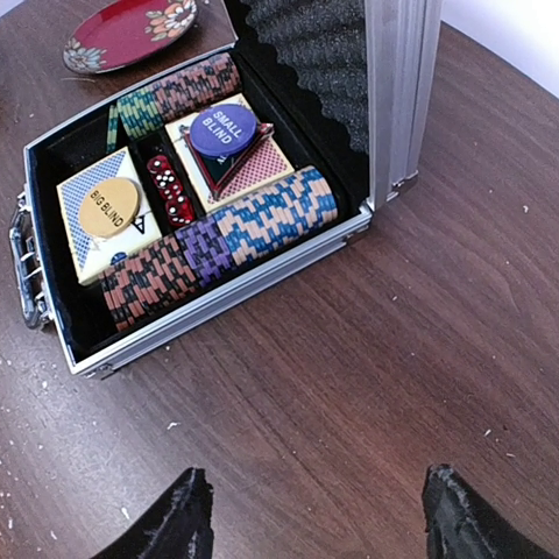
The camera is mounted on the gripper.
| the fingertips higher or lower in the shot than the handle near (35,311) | lower |
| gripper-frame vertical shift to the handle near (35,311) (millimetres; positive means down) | 29 |
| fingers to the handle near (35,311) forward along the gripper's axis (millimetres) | 141 |
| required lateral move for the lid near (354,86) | right |
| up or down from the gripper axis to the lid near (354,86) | up |
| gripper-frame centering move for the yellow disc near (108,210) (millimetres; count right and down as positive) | [-138, -33] |
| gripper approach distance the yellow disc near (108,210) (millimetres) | 173 |
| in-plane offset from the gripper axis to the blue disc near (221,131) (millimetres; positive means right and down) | [-63, -77] |
